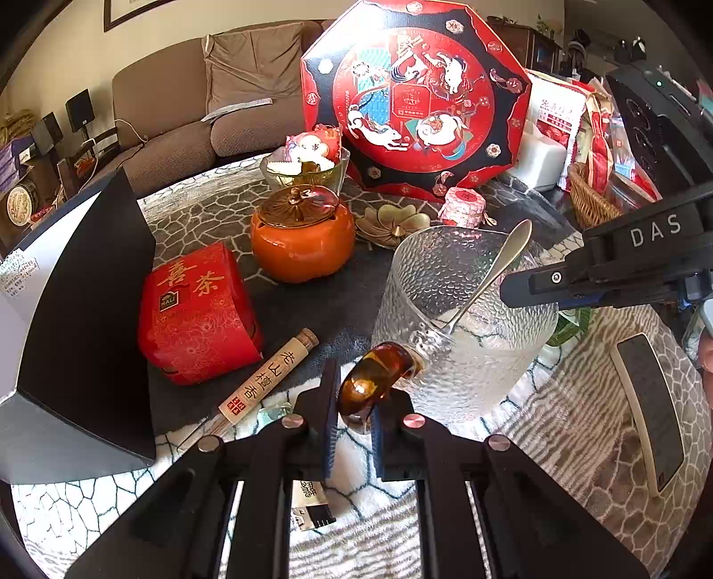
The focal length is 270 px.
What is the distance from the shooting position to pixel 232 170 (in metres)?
0.415

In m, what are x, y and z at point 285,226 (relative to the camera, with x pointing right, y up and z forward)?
(-0.051, 0.052, 0.188)

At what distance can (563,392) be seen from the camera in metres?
0.157

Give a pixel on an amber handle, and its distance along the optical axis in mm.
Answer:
(372, 379), 95 mm

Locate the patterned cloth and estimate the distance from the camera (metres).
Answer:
[201, 205], 0.341 metres

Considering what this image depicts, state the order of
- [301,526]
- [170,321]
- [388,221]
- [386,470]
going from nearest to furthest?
[386,470], [301,526], [170,321], [388,221]

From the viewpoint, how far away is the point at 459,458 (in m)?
0.066

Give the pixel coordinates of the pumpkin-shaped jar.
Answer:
[303,243]

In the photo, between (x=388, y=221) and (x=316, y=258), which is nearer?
(x=316, y=258)

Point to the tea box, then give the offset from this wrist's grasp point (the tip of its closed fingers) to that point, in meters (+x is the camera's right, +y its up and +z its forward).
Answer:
[196,312], offset (-0.089, 0.027, 0.006)

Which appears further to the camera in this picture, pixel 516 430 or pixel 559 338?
pixel 559 338

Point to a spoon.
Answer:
[490, 272]

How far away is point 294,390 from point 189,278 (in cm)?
9.9

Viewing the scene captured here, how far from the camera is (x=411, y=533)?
4.34 inches

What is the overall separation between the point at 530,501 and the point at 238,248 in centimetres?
30.1

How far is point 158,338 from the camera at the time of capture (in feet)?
0.416

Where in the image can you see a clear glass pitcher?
(464,321)

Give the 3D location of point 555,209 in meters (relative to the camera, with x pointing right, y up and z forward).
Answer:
(0.295, 0.133, 0.316)

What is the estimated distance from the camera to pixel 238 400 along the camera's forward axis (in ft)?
0.482

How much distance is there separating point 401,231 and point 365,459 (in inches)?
8.17

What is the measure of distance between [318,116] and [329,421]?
31.4 cm

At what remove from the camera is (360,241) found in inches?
10.50

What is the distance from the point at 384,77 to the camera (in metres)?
0.212
